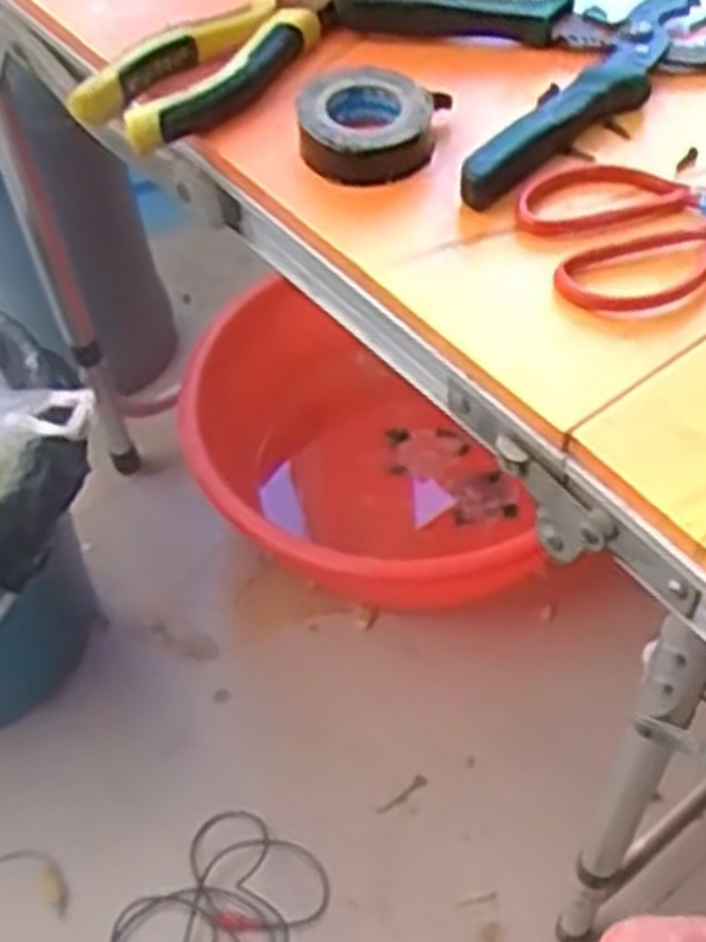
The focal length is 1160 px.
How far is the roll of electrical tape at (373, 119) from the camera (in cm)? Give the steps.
Opposite edges: (296, 108), (450, 108)
True size: about 6.3 cm
Size in pixels = 450 - 296 = 154 px
Depth = focal length * true size / size in pixels = 1160 * 6.3 / 154 = 47.5 cm
